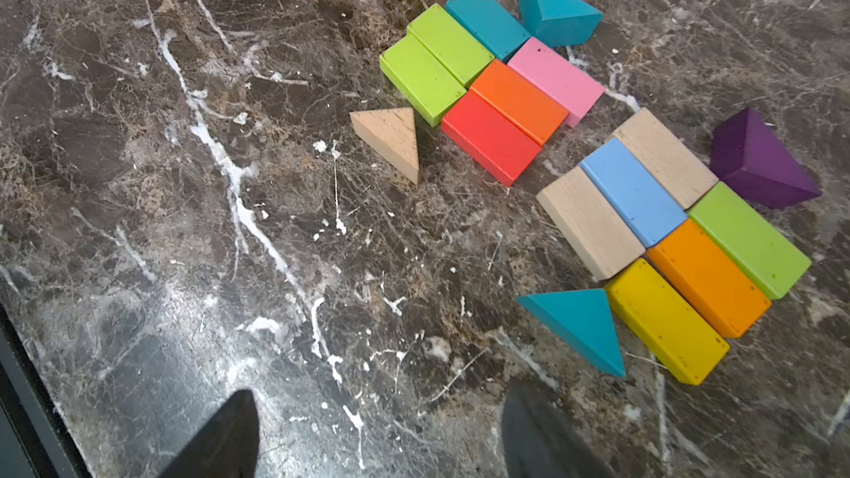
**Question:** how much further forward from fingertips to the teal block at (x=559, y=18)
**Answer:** Estimated 21.4 centimeters.

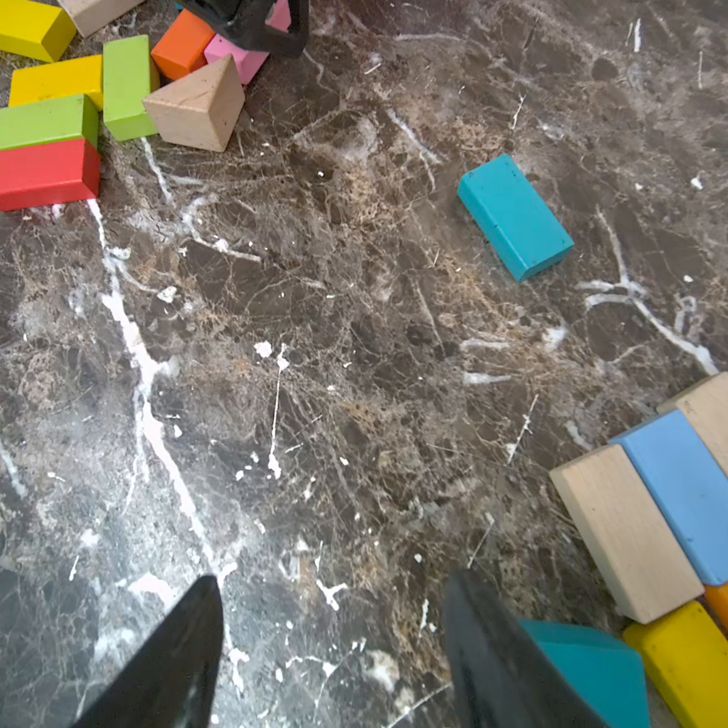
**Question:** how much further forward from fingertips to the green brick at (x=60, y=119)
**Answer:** Estimated 21.4 centimeters.

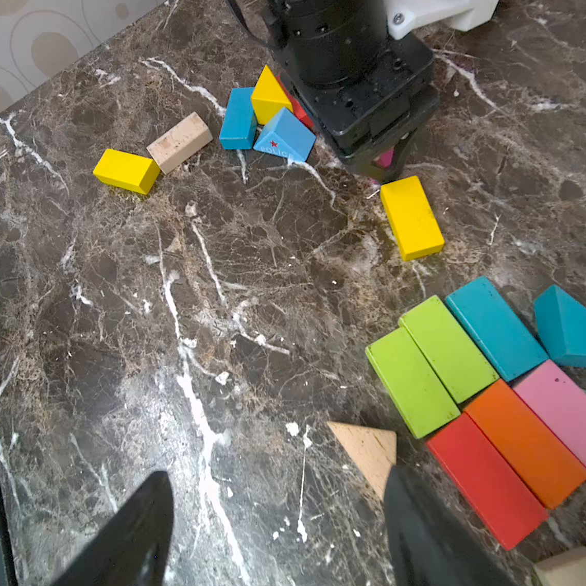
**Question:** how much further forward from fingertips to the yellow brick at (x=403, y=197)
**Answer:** Estimated 20.7 centimeters.

